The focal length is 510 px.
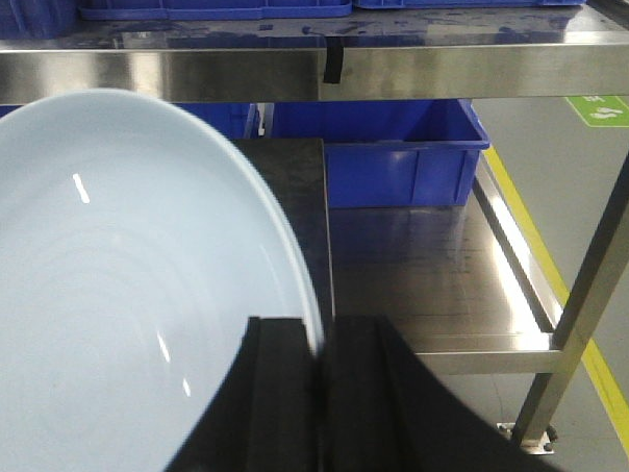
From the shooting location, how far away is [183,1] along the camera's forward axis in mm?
659

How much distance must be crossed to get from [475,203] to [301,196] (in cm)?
78.6

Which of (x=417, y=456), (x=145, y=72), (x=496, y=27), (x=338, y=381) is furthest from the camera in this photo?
(x=496, y=27)

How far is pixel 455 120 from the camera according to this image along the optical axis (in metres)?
1.183

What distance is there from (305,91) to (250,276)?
1.382ft

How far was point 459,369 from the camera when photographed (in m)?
0.857

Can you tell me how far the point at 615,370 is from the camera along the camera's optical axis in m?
1.303

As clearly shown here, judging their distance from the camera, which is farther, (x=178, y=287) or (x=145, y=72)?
(x=145, y=72)

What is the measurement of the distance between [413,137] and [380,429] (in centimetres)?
130.0

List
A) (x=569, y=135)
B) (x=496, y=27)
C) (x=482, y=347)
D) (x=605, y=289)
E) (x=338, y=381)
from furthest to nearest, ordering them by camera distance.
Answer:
(x=569, y=135), (x=482, y=347), (x=605, y=289), (x=496, y=27), (x=338, y=381)

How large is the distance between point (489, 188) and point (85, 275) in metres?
1.142

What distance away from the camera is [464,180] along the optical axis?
1.129 metres

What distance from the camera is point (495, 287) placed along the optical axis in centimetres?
96.9

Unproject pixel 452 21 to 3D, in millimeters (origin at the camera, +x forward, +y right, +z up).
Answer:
(627, 168, 262)

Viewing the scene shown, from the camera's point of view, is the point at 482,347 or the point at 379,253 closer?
the point at 482,347

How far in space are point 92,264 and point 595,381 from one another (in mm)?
1376

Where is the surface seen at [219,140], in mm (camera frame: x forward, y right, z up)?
(143, -26, 27)

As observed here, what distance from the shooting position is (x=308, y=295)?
11.9cm

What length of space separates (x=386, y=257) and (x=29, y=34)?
2.353ft

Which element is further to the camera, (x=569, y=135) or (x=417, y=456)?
(x=569, y=135)

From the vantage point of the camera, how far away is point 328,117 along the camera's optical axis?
128.5 cm

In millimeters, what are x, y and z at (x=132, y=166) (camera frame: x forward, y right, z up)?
(168, -59, 23)

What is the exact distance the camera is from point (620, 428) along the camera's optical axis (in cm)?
117.5
